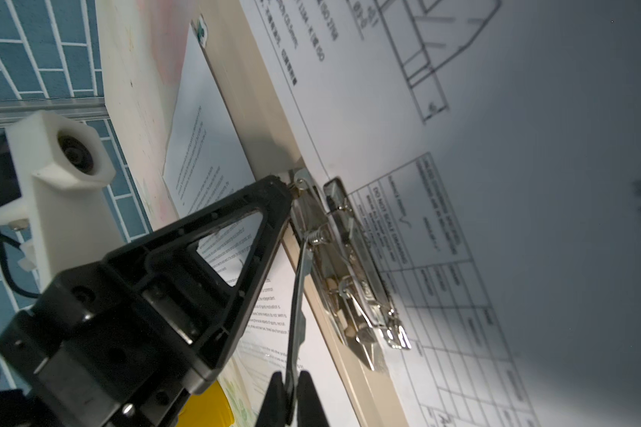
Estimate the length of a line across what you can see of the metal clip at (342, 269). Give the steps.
Real size ≈ 9.4 cm
Edges: (300, 169), (385, 368)
Apparent size = sqrt((385 - 300)^2 + (368 - 169)^2) = 216 px
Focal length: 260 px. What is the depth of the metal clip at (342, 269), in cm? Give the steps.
Distance from the camera = focal length * real size / apparent size = 260 * 9.4 / 216 = 11.3 cm
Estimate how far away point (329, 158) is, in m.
0.103
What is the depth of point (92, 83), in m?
0.514
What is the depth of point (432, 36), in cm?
6.6
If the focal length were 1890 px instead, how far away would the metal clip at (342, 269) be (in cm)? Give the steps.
Distance from the camera = focal length * real size / apparent size = 1890 * 9.4 / 216 = 82.2 cm
